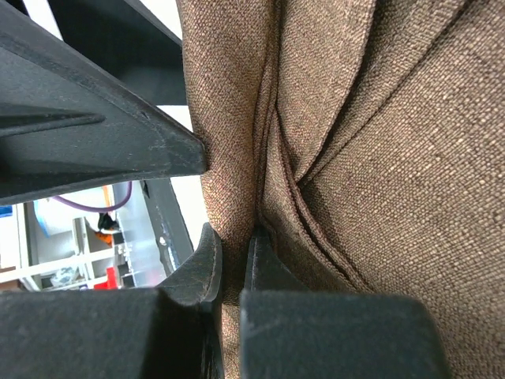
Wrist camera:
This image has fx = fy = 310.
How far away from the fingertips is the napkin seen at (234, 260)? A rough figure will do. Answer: Approx. 2 in.
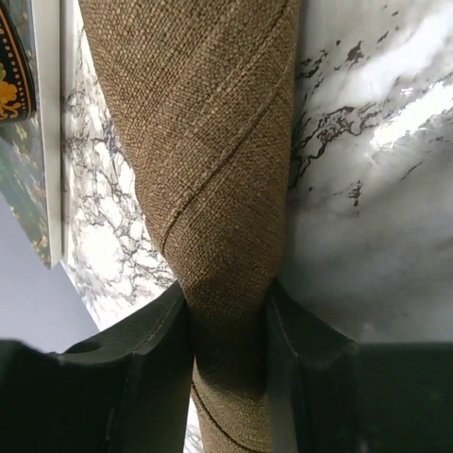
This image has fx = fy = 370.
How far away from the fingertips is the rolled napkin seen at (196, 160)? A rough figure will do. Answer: Approx. 3 in.
